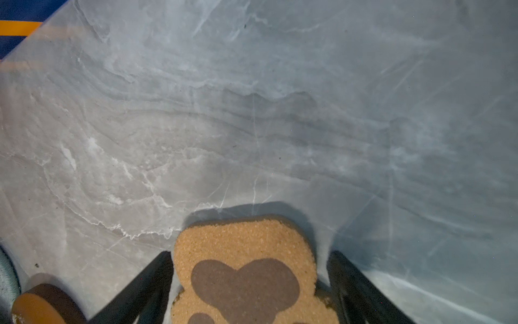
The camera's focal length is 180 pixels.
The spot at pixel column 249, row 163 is 0.000 m above the table.
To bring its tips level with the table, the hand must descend 0.016 m.
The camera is 0.100 m above the table.
